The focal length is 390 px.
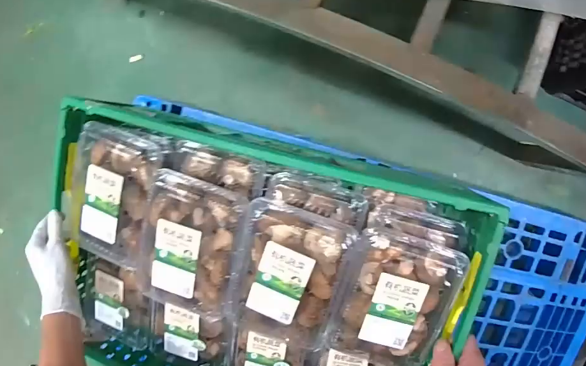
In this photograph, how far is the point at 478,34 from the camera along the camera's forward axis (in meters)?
0.68

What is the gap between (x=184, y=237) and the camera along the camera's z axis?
17.58 inches

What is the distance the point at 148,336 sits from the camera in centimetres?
57.7

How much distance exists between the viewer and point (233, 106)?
2.716ft

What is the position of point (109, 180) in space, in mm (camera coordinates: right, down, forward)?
(-232, 0, 455)

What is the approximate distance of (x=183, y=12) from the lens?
80.3 centimetres

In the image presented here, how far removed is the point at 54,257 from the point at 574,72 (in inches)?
36.87

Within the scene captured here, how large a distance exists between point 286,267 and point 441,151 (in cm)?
47.1

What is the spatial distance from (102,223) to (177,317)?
177 millimetres

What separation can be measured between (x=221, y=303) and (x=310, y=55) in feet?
1.64

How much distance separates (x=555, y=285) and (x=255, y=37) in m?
0.78

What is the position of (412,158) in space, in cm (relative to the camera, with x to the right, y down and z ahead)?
(23.9, -4.9, 75.9)

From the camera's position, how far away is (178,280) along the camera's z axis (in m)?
0.46

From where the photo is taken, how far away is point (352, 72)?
0.73m

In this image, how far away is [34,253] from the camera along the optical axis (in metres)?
0.44

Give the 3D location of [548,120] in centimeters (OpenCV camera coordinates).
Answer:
(31.9, -7.7, 41.4)

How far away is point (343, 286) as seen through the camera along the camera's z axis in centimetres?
44.6
